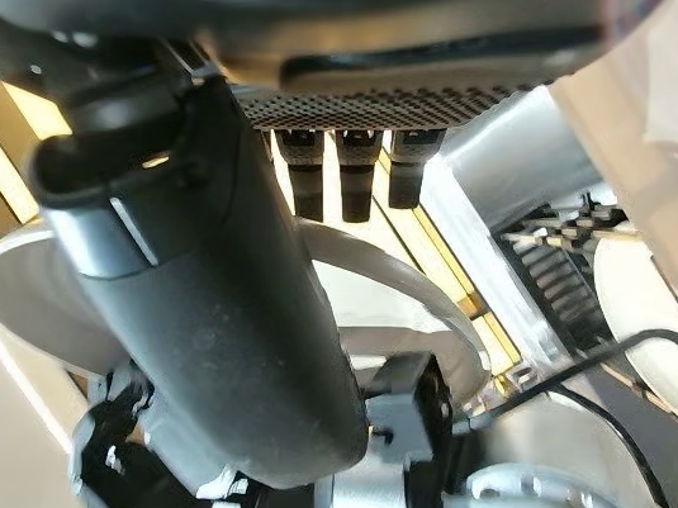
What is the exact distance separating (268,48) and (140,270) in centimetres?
3.2

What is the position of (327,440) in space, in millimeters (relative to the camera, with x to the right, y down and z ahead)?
(-2, 40, 78)

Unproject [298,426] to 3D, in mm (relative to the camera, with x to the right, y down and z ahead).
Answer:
(-8, 34, 72)

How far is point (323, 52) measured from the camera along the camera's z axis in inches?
2.00

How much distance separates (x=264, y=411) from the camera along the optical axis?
6.6 centimetres

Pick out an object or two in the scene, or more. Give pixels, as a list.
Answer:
- plate (27, 297)

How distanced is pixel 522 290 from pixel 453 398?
1.618 feet

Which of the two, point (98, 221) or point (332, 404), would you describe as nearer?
point (98, 221)

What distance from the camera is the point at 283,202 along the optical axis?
0.063 meters

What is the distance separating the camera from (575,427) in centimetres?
12.8

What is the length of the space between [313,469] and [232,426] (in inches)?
0.99

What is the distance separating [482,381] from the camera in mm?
172

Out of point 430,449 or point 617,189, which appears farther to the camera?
point 617,189

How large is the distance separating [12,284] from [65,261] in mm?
20

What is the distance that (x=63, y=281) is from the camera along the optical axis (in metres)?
0.135

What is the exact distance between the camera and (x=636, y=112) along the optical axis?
0.486 ft

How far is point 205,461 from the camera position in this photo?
0.159 metres

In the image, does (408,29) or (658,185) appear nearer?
(408,29)
